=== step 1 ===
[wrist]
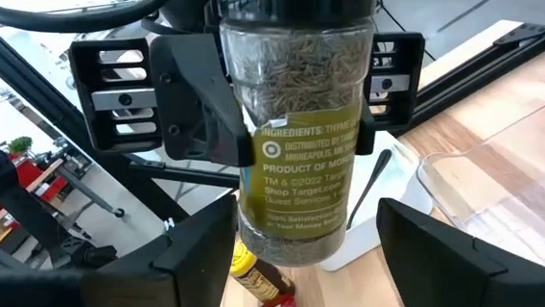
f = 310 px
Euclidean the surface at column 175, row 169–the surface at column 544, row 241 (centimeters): 54.4
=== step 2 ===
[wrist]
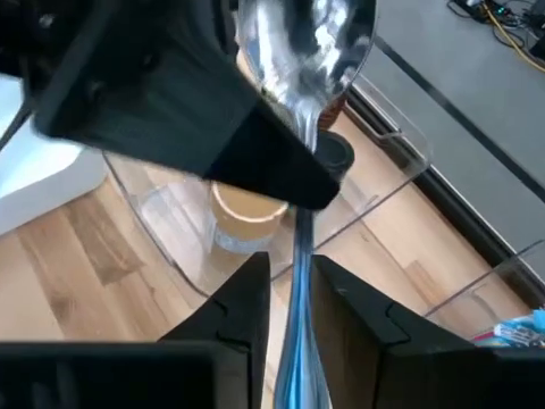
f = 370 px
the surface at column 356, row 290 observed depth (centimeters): 8.0
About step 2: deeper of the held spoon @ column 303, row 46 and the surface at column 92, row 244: surface at column 92, row 244
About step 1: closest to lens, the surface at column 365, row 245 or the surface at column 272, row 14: surface at column 272, row 14
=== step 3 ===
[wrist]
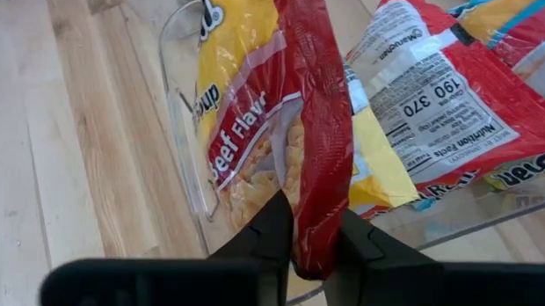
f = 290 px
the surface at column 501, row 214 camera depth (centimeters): 21.4
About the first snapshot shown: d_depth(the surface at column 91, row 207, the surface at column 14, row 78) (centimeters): 343.9
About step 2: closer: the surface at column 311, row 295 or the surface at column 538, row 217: surface at column 311, row 295
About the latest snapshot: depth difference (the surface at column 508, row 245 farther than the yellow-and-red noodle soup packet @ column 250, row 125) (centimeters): 10.9
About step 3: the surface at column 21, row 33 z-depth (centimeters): 31.6
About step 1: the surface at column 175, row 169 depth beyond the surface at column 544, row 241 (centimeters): 28.7
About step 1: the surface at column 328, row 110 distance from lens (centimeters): 8.6
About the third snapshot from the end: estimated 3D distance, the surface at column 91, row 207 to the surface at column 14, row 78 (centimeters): 399.3
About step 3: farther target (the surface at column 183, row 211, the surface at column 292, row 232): surface at column 183, row 211
